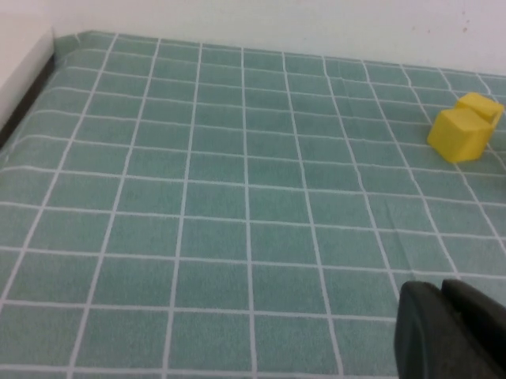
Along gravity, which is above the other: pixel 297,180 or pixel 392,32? It's pixel 392,32.
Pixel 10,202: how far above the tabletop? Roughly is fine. It's 0 mm up.
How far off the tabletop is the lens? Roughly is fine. The camera is at 241 mm.
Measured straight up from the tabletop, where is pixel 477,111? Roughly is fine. Its height is 34 mm.
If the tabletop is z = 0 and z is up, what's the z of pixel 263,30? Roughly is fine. It's 21 mm up.
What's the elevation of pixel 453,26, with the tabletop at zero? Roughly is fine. Its height is 50 mm.
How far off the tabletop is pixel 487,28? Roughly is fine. It's 53 mm up.
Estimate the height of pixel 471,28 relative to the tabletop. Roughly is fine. Its height is 51 mm.
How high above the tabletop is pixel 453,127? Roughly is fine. Its height is 31 mm.
